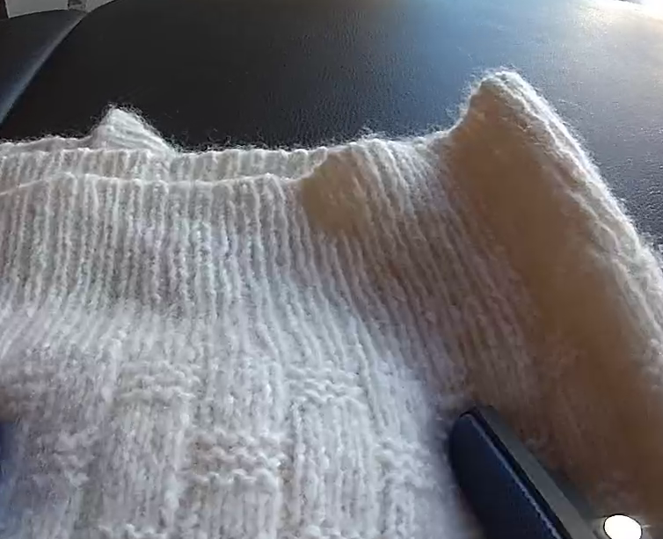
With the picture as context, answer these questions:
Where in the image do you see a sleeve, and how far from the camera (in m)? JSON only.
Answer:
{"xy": [585, 245], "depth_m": 0.119}

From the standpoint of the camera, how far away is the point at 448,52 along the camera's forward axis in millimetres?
264

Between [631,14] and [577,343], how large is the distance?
32.8 centimetres

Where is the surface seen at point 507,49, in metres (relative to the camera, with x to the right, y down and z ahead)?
(0.101, -0.117, 0.269)

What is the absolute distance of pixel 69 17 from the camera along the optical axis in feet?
1.094

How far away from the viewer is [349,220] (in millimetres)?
146

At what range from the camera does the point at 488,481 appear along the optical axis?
9.9cm

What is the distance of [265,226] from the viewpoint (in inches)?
5.78

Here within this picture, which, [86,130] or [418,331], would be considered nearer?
[418,331]

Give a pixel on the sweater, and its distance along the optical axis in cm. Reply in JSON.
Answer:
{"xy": [233, 360], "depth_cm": 11.9}

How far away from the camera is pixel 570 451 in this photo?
11.1 centimetres

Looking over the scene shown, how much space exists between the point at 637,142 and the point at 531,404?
162 millimetres

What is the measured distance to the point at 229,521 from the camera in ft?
0.308

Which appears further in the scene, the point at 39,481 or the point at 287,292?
the point at 287,292

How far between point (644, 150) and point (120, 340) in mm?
227

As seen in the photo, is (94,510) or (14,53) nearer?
(94,510)

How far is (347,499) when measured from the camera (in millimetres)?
100

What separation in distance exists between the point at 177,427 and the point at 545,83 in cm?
23.5

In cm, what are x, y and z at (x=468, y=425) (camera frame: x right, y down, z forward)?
(3.0, 3.2, 10.8)
